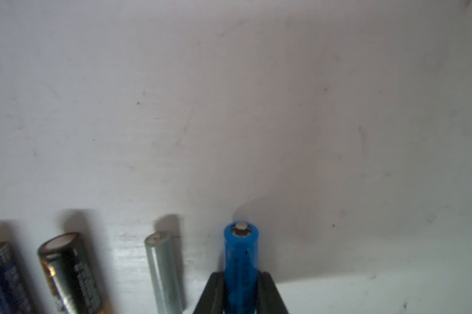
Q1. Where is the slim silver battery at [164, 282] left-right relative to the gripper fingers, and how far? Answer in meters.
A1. Left: 0.030m

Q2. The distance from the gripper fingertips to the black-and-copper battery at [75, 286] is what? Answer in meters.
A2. ~0.065m

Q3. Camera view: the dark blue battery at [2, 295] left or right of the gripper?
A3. Left

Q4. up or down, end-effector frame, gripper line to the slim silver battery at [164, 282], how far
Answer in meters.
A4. Up: 0.008m

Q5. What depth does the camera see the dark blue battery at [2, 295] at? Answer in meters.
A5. ~0.085m

